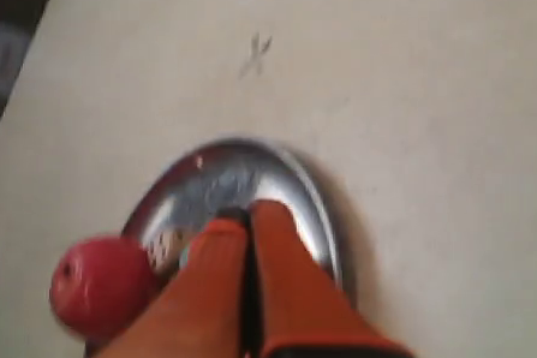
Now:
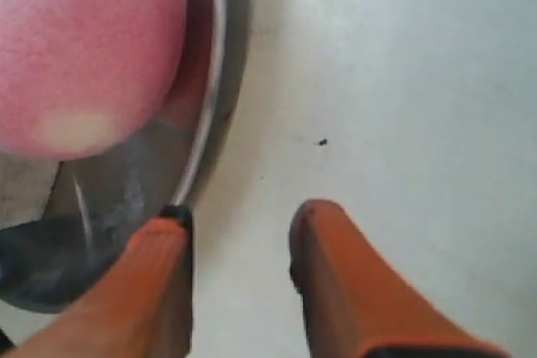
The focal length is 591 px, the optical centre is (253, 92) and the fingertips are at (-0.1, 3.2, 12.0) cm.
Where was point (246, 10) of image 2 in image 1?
[353, 281]
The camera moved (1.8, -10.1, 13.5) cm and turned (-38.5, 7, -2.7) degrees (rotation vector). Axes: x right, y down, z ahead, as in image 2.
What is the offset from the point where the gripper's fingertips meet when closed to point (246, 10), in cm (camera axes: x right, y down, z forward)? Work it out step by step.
In image 1: (353, 281)
Lens distortion: small
Corrected for the turn = (353, 281) rotated by (38.5, -7, 2.7) degrees = (279, -129)
Parallax in y = -129 - 10 = -139 px
Pixels from centre = -129 - 92 = -221 px
Depth = (focal length · move down - pixels from centre · move ahead) / parallax = (591 · (-10.1) - (-221) · 13.5) / (-139) = (-5969.1 - (-2983.5)) / (-139) = -2985.6 / (-139) = 21.5 cm
Right of the camera = (x - centre x) · depth / focal length = (246 - 253) · 21.5 / 591 = -0.3 cm
Down from the camera = (y - centre y) · depth / focal length = (10 - 92) · 21.5 / 591 = -3.0 cm
Offset = (right, down, depth) - fingertips = (-0.3, -3.0, 21.5) - (-0.1, 3.2, 12.0) = (-0.2, -6.2, 9.5) cm
Between the fingers? no
